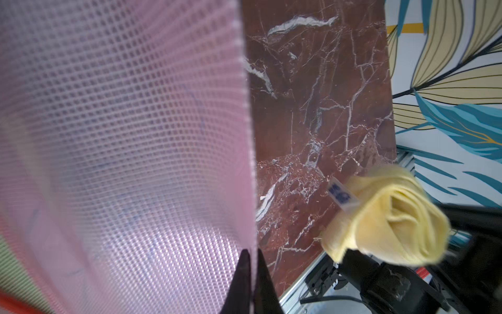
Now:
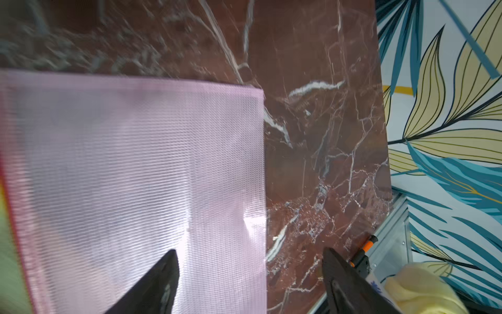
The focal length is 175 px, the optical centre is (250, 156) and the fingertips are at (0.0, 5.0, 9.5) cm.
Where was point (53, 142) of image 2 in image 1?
out of view
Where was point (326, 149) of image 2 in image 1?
[317, 100]
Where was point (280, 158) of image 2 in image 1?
[261, 109]
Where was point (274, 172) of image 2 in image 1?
[256, 125]
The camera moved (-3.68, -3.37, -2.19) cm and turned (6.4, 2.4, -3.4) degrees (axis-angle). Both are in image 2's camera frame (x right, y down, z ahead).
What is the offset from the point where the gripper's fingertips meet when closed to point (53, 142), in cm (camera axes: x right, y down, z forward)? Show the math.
Match in image 1: out of view, so can't triangulate
Estimated depth ≈ 14.6 cm
Right of the camera = (x − centre x) × depth ÷ focal length = (53 − 250) × 14.6 ÷ 175 = -16.4 cm
Down from the camera = (y − centre y) × depth ÷ focal length = (142 − 156) × 14.6 ÷ 175 = -1.2 cm
Offset = (right, down, depth) − fingertips = (-16.4, -1.2, 14.6) − (0.0, 5.0, 9.5) = (-16.4, -6.2, 5.1) cm
Would the fingertips close on that exact spot? no
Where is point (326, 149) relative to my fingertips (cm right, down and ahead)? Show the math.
Match in image 1: (317, 100)
Lens distortion: small, but non-square pixels can throw off triangulation
Estimated depth ≈ 31.4 cm
Right of the camera ≈ 13.6 cm
Down from the camera ≈ -1.1 cm
Offset = (right, down, depth) − fingertips = (13.6, -1.1, 31.4) − (0.0, 5.0, 9.5) = (13.6, -6.1, 21.9) cm
Would the fingertips close on that exact spot? no
